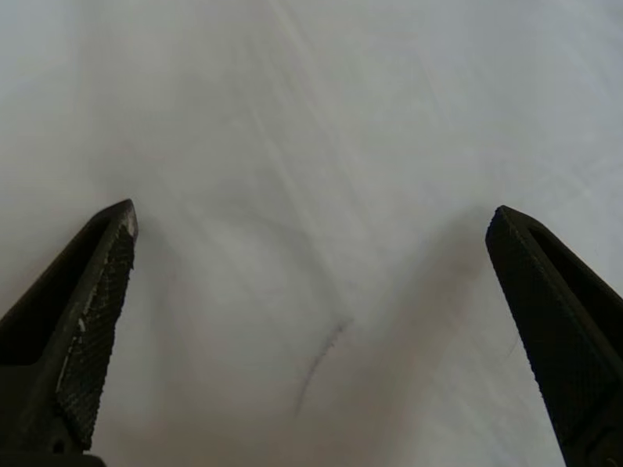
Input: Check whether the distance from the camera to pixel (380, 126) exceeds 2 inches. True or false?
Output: True.
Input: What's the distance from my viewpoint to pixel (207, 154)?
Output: 4.7 inches.
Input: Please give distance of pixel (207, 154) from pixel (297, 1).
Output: 1.6 inches.
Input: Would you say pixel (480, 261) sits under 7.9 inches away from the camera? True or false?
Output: True.
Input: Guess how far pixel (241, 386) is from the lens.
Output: 4.8 inches.
